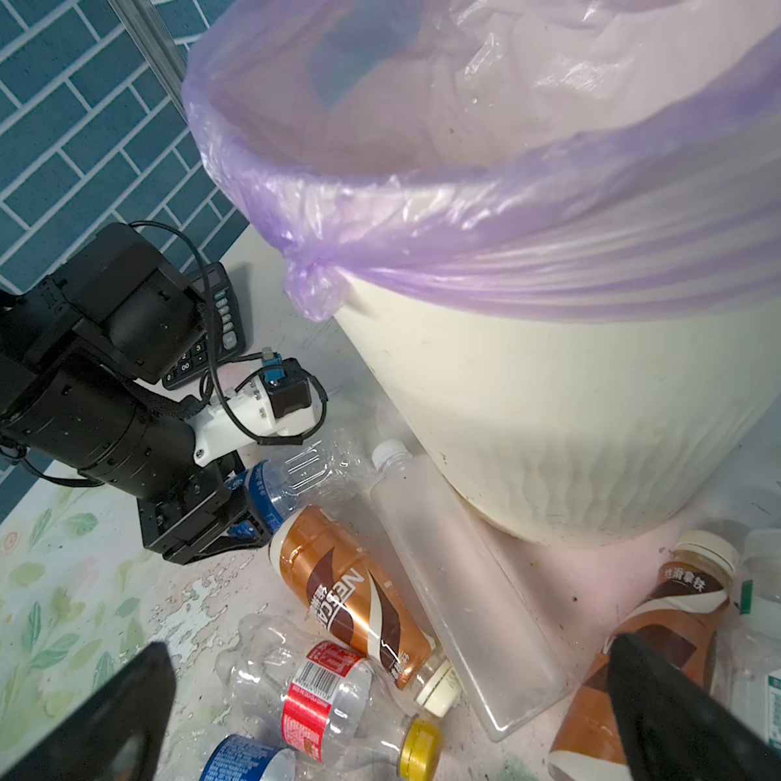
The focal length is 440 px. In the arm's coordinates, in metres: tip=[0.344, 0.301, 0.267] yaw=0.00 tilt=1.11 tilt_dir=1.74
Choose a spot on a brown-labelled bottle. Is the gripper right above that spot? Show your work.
Brown-labelled bottle: at (333, 576)
Where the gripper would land: (500, 710)
Offset right in the image ~ -0.104 m
Offset up in the image ~ 0.078 m
Image right, in the arm's axes = (cos(yaw), sin(yaw)) = (cos(0.00), sin(0.00)) = (1.000, 0.000)
Image up, in the arm's axes = (-sin(yaw), cos(yaw)) = (0.000, 1.000)
Move = offset right * image right + offset up * image up = -0.104 * (1.000, 0.000) + 0.078 * (0.000, 1.000) = (-0.104, 0.078) m
Goal = tip + move = (0.344, 0.301) + (-0.104, 0.078) = (0.240, 0.379) m
Length of the move = sqrt((-0.104)**2 + 0.078**2) = 0.130 m
Lined up (within 0.02 m)? 0.130 >= 0.02, so no
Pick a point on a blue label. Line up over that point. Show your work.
Blue label: at (242, 757)
Where the gripper would land: (500, 710)
Offset right in the image ~ -0.170 m
Offset up in the image ~ -0.020 m
Image right, in the arm's axes = (cos(yaw), sin(yaw)) = (cos(0.00), sin(0.00)) = (1.000, 0.000)
Image up, in the arm's axes = (-sin(yaw), cos(yaw)) = (0.000, 1.000)
Move = offset right * image right + offset up * image up = -0.170 * (1.000, 0.000) + (-0.020) * (0.000, 1.000) = (-0.170, -0.020) m
Goal = tip + move = (0.344, 0.301) + (-0.170, -0.020) = (0.174, 0.281) m
Length of the move = sqrt((-0.170)**2 + (-0.020)**2) = 0.171 m
Lined up to begin with (within 0.02 m)? 0.171 >= 0.02, so no
